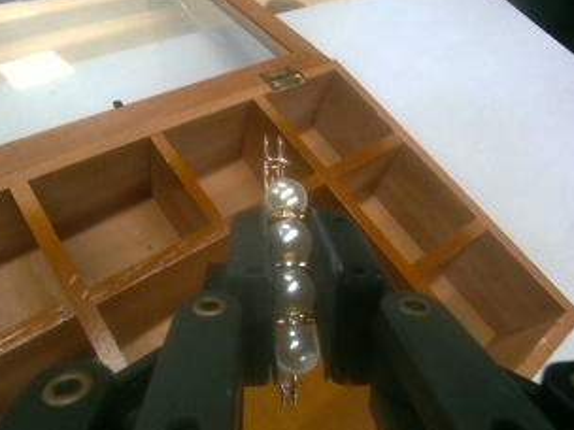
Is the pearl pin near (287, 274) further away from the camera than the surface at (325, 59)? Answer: no
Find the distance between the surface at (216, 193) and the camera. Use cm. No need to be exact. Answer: 25 cm
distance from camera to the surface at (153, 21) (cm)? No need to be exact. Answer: 30 cm
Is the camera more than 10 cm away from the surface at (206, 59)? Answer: yes
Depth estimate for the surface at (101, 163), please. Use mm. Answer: 184 mm
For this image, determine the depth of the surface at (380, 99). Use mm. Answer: 333 mm
